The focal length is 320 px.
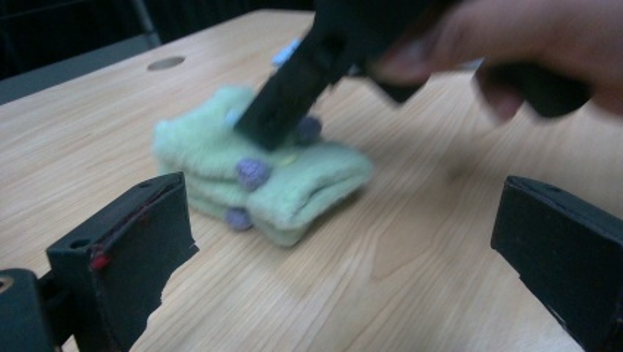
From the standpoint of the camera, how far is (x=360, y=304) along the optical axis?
134 mm

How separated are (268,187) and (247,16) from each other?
516 millimetres

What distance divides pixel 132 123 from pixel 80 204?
0.109 metres

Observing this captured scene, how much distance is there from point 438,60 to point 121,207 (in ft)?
0.370

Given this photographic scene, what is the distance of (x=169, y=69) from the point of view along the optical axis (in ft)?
1.319

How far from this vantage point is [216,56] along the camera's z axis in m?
0.416

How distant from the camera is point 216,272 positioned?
0.509ft

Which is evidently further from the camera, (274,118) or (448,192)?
(448,192)

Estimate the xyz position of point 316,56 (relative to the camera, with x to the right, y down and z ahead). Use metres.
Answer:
(0.002, -0.042, 0.112)

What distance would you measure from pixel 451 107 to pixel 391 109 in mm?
46

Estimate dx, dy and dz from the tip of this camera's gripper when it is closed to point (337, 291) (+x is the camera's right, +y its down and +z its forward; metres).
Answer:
(0.002, 0.043, 0.027)

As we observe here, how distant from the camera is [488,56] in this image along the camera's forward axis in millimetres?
114

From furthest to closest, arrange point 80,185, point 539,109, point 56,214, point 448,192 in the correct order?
1. point 80,185
2. point 56,214
3. point 448,192
4. point 539,109

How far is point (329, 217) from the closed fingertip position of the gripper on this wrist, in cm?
6.2

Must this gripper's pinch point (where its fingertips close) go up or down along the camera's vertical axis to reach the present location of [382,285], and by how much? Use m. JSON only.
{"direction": "down", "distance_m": 0.040}

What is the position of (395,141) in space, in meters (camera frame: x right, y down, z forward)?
(0.059, -0.024, 0.222)

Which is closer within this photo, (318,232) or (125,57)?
(318,232)

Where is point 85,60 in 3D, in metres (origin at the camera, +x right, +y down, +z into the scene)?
(-1.002, -0.514, 1.404)

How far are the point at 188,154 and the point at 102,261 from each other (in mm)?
109

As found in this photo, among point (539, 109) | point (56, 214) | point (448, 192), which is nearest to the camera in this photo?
point (539, 109)

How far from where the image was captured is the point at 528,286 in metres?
0.081

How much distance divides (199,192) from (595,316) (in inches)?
6.40

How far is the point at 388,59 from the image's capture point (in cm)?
12.0

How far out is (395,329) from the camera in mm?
124

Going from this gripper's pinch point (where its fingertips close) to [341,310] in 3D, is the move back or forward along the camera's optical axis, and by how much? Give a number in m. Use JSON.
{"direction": "forward", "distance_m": 0.019}

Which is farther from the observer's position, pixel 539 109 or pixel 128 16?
pixel 128 16

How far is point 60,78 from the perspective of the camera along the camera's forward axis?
1362 millimetres
